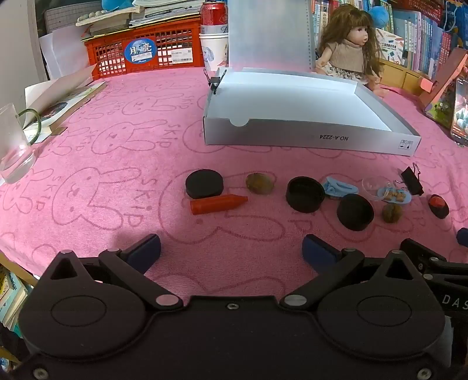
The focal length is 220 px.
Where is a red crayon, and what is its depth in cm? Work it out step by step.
Position in the image: (218, 203)
Edge pixels: (190, 208), (247, 199)
Span in pixels = √((247 - 190)² + (208 - 199)²) = 58 px
True span ≈ 4.7 cm
Depth = focal length · true span / span in pixels = 220 · 4.7 / 58 = 17.8 cm
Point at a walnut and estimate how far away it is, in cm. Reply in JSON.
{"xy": [391, 213], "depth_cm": 16.0}
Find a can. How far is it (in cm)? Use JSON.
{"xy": [213, 13], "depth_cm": 38.2}
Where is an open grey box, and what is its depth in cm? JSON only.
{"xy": [309, 137], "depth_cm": 23.0}
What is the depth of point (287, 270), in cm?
14.2
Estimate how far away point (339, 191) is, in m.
0.179
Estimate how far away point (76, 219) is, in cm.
16.5
